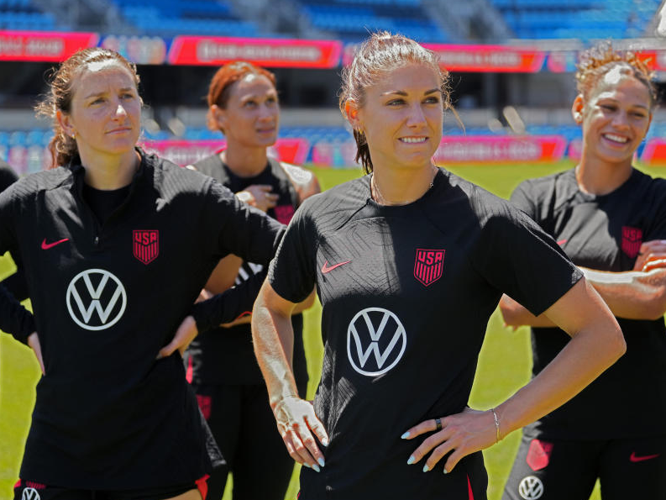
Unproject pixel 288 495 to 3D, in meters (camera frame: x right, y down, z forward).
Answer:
(-0.28, 1.57, 5.95)

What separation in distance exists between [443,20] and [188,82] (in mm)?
14849

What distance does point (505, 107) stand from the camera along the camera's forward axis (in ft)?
132

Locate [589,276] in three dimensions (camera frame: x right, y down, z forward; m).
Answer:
(0.91, 0.09, 3.30)

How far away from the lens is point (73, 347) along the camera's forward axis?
9.65 ft

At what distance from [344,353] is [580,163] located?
64.7 inches

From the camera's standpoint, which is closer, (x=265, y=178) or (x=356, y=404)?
(x=356, y=404)

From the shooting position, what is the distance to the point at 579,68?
387 centimetres

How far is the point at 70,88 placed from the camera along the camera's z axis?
321 cm

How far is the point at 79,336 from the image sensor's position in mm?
2939

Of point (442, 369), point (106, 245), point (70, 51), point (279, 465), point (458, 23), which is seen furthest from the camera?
point (458, 23)

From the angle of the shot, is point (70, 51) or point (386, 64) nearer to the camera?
point (386, 64)

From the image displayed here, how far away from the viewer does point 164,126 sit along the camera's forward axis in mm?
31259

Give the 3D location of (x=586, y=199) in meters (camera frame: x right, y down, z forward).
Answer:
(0.98, -0.19, 3.58)

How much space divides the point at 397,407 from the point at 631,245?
1504 millimetres

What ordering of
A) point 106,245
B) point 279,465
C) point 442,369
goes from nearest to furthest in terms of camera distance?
point 442,369
point 106,245
point 279,465

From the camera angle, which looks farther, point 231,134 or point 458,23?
point 458,23

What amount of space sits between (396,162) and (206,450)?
1239mm

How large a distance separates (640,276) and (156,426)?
1.75m

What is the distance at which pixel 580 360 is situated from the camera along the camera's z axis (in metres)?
2.38

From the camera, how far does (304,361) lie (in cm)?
416

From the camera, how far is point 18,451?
656 centimetres

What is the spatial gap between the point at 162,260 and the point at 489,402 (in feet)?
16.2
